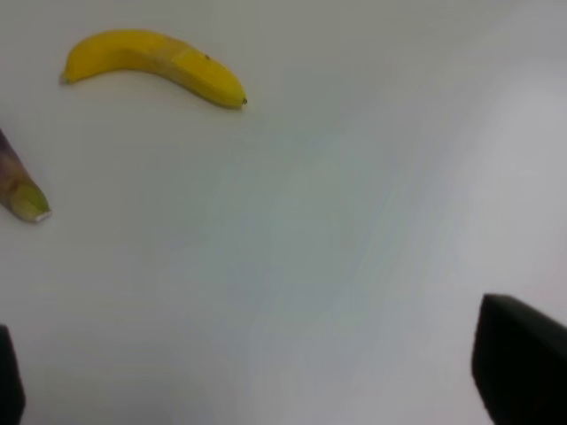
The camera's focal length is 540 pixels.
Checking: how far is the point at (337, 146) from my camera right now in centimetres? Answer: 48.0 cm
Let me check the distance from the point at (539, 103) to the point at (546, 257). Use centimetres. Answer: 16.8 cm
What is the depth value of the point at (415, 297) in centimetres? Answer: 40.2 cm
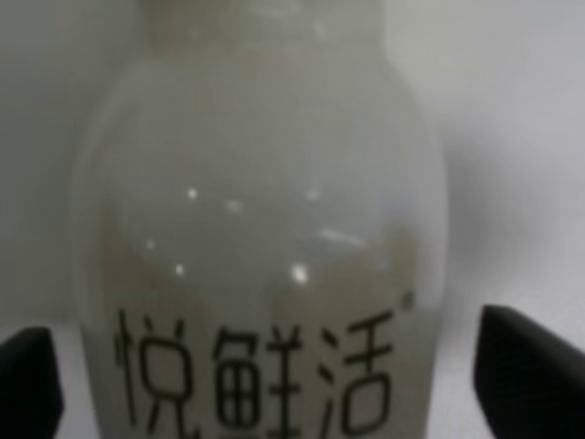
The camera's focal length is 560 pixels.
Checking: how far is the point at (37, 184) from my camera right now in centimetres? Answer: 13.8 cm
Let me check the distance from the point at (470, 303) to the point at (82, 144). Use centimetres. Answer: 10.5 cm
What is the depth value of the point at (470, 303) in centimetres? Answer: 14.4 cm
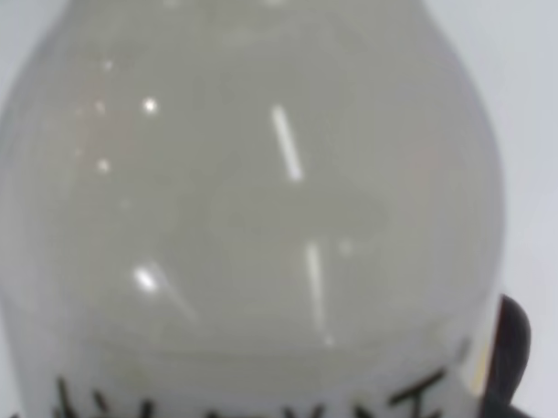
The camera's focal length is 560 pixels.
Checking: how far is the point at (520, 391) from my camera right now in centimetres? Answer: 30.3 cm
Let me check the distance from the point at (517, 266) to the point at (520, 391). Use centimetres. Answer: 7.0 cm
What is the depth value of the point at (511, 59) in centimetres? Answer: 34.4 cm
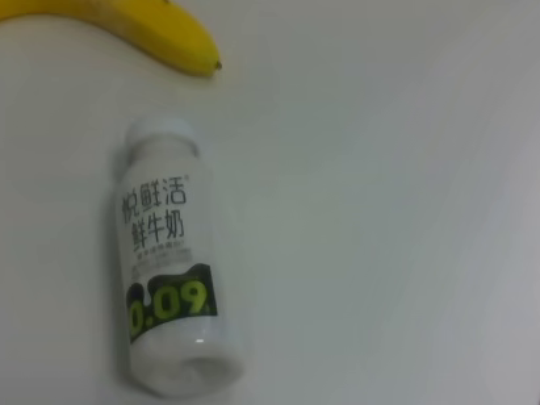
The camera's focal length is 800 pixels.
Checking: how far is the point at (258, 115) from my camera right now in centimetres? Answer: 49.3 cm
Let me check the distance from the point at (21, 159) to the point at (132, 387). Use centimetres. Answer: 15.9 cm
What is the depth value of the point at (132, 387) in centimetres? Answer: 38.8 cm
